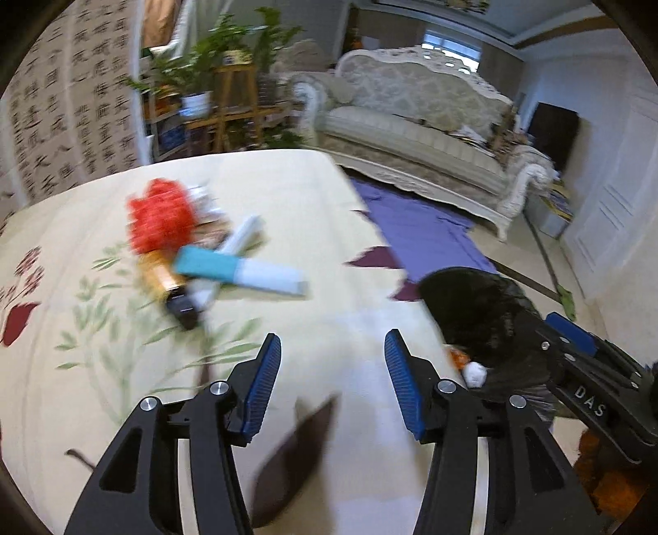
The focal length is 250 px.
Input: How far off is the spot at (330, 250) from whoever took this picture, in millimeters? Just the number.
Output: 211
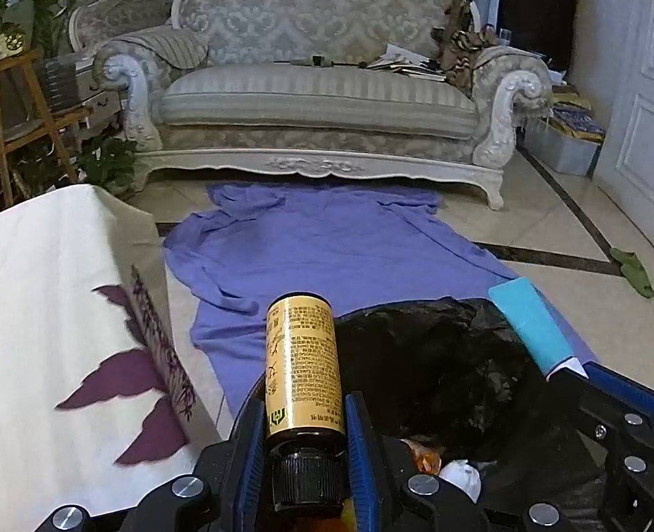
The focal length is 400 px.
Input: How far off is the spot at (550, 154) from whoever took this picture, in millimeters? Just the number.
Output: 2254
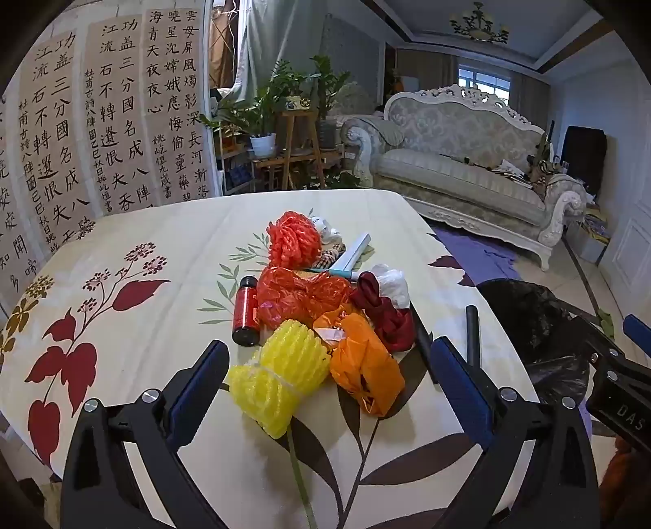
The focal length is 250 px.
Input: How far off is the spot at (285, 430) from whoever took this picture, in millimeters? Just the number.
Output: 126
